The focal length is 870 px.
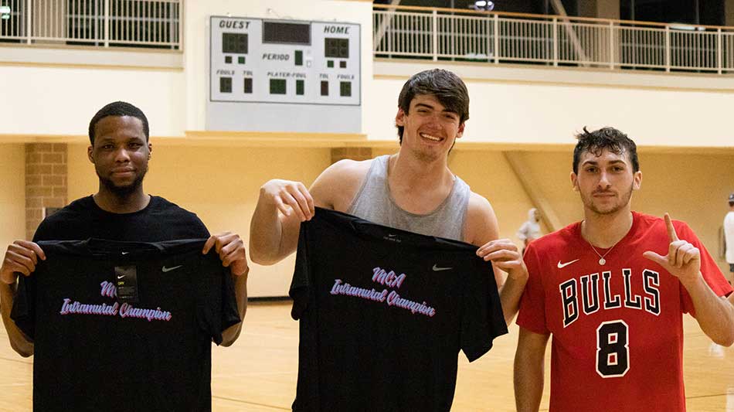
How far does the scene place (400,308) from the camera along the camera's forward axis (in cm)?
402

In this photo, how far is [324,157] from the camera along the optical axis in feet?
63.6

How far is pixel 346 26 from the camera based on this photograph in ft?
53.3

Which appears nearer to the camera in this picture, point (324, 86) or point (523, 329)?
point (523, 329)

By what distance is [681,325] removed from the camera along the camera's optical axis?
3898mm

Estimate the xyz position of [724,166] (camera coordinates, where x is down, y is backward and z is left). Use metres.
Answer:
(-1.02, -22.48, -9.28)

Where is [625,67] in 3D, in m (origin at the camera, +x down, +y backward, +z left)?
(-3.40, -21.27, -6.35)

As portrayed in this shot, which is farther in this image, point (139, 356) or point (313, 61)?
point (313, 61)

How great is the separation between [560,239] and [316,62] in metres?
12.6

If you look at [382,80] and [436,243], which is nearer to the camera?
[436,243]

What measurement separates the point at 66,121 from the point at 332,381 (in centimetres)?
1267

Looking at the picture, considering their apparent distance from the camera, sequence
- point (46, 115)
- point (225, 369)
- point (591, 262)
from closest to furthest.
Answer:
point (591, 262) → point (225, 369) → point (46, 115)

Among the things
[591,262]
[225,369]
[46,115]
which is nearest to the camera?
[591,262]

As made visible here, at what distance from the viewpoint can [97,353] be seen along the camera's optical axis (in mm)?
3926

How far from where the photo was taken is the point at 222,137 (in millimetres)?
16266

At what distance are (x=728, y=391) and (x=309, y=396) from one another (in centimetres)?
673

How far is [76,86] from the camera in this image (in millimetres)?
15227

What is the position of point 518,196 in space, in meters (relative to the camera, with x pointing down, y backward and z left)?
(-0.23, -21.03, -3.67)

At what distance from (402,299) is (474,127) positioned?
13.6 metres

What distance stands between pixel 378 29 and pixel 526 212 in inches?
246

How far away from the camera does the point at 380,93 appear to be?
55.0 feet

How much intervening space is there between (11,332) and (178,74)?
12293mm

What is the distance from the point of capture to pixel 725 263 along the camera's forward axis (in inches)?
893
